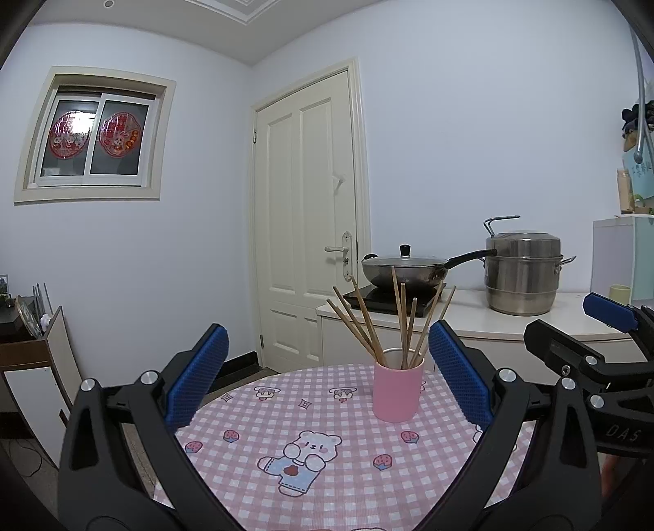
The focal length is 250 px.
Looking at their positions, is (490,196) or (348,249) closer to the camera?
(490,196)

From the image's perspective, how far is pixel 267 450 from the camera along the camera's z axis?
0.271 metres

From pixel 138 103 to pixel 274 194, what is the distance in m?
1.193

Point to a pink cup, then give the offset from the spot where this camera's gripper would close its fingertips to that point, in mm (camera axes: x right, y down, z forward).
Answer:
(397, 392), offset (102, 176, 198)

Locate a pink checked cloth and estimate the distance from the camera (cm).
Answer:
[327, 449], 27.9 cm

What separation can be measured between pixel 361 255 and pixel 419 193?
41.0 centimetres

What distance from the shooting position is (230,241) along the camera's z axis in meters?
1.680

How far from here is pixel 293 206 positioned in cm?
149.9

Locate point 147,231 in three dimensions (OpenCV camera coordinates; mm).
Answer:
(-1064, -118, 1204)

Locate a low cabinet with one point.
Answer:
[25,360]

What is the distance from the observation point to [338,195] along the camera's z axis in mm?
1308

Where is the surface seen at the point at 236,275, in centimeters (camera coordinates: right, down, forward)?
(-66.4, 16.3, 171.1)

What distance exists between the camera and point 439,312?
0.695m

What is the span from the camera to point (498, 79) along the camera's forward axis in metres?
0.757

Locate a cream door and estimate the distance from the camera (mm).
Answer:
(311,229), 1431 mm

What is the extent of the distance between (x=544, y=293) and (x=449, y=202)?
578mm

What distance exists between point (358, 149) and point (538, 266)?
98.5 cm

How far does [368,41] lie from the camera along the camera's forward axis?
1.105m

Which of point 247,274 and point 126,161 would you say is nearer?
point 126,161

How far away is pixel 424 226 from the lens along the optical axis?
3.471 feet

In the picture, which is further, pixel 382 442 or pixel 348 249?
pixel 348 249
